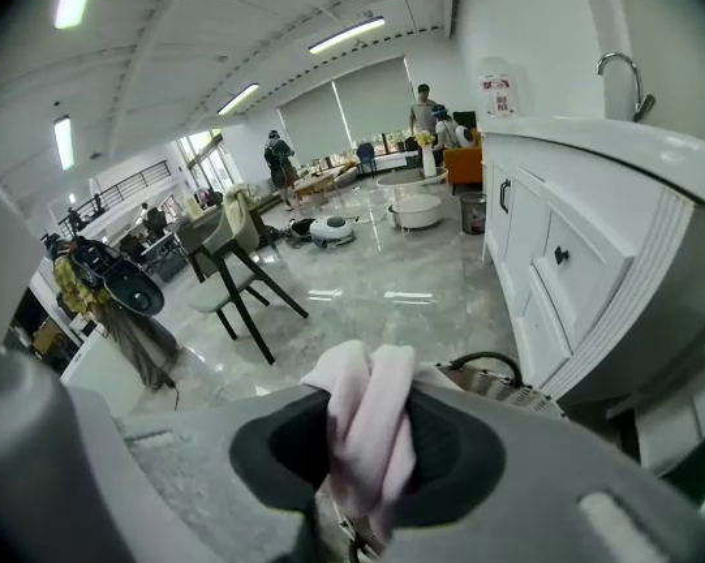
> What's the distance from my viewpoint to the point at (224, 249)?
It's roughly 0.756m from the lens.
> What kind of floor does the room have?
Shiny grey tiled floor
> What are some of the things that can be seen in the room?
Chairs, white cabinets, a faucet, people, ceiling lights, an orange seat
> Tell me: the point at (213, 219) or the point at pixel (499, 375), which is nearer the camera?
It's the point at pixel (499, 375).
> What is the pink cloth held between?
The gripper's two dark jaws
